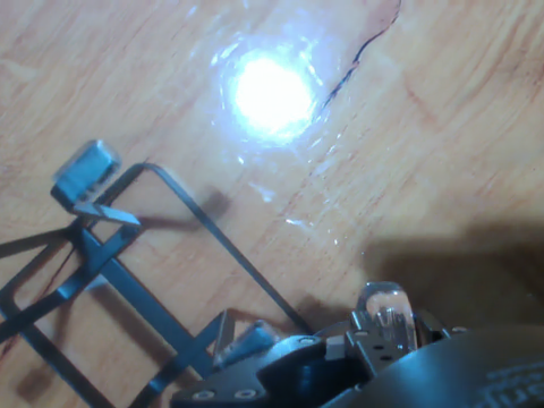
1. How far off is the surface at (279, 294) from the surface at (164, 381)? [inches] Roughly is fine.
3 inches
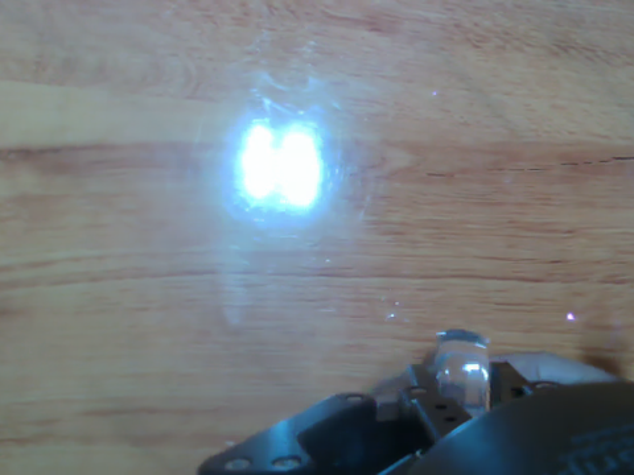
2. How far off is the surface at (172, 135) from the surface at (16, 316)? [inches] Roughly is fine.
5 inches
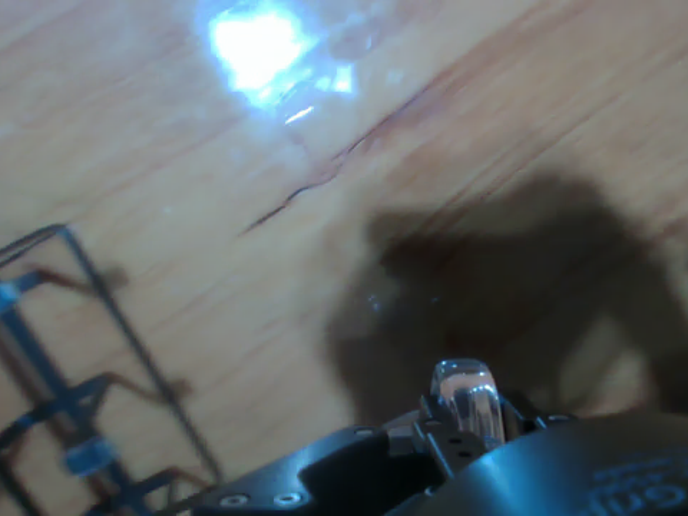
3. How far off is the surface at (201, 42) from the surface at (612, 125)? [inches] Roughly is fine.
10 inches
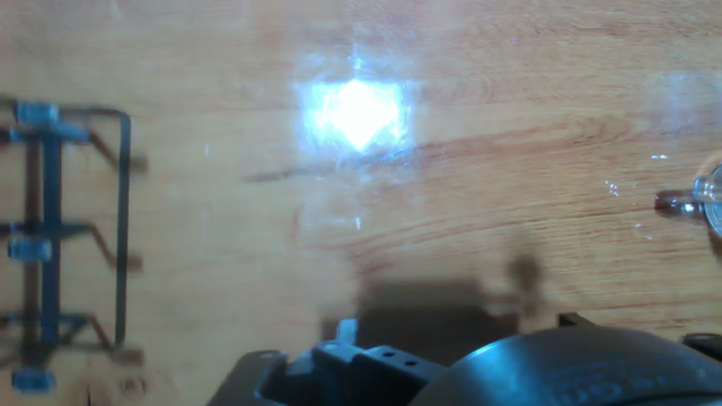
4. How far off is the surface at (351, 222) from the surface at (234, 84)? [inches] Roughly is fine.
6 inches
